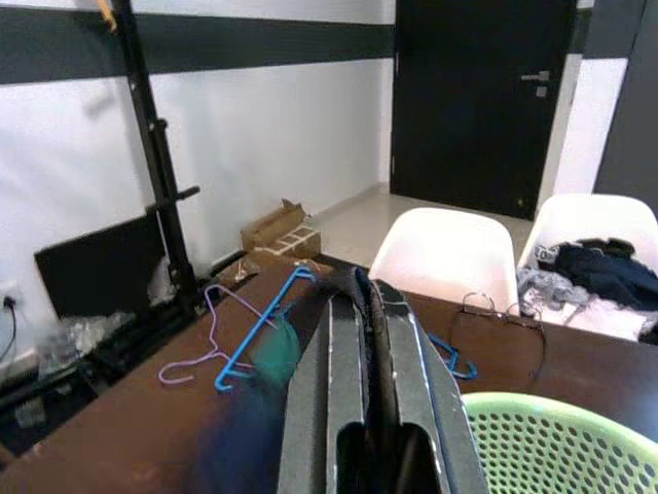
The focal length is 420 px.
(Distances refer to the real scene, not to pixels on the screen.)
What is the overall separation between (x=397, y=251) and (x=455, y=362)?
0.406 metres

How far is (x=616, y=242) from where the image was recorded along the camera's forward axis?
41.16 inches

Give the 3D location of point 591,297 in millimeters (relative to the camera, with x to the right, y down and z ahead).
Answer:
(592, 117, 950)

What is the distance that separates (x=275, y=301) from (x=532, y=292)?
65.9cm

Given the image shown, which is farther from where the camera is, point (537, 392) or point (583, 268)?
point (583, 268)

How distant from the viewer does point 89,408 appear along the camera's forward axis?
61.5 cm

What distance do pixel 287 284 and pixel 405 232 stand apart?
0.346 m

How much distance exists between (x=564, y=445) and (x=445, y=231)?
57.6cm

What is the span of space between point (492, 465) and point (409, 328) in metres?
0.464

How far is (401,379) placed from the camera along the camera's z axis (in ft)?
0.236

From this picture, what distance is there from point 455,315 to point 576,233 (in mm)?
526

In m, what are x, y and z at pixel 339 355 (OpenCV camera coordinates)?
(0.002, 0.020, 0.077)

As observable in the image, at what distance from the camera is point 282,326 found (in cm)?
13.0

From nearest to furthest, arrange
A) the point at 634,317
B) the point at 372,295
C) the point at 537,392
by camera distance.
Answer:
1. the point at 372,295
2. the point at 537,392
3. the point at 634,317

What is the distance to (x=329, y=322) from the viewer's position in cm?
8.5

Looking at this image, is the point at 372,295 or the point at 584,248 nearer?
the point at 372,295

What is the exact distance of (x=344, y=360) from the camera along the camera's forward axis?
7.6cm

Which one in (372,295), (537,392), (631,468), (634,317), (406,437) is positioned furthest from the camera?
(634,317)

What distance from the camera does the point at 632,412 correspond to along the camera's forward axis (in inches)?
21.41

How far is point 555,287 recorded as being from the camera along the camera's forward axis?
1.010m

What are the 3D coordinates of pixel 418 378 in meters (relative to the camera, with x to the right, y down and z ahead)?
(0.015, 0.023, 0.073)

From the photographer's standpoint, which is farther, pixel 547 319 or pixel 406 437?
pixel 547 319

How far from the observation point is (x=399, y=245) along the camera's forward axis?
1.021 metres
